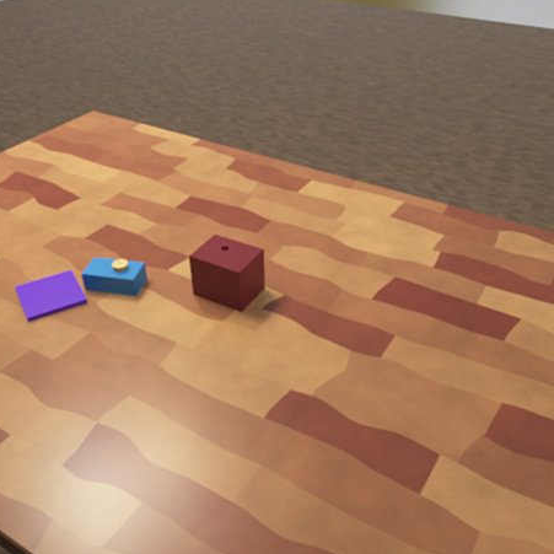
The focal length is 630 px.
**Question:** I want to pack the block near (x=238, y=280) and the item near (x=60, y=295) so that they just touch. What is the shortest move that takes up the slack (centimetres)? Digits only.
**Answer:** 12.3

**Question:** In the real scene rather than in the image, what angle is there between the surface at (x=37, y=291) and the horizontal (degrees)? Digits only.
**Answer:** 0

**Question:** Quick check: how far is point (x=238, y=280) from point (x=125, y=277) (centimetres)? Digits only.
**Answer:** 14.2

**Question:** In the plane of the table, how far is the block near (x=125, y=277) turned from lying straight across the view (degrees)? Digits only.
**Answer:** 12

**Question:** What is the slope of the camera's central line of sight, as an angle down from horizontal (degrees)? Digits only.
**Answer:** 36

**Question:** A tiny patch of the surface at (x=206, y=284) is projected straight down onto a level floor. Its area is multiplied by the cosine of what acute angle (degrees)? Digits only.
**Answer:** 90

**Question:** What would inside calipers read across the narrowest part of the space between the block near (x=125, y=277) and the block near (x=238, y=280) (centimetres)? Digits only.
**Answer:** 6.6

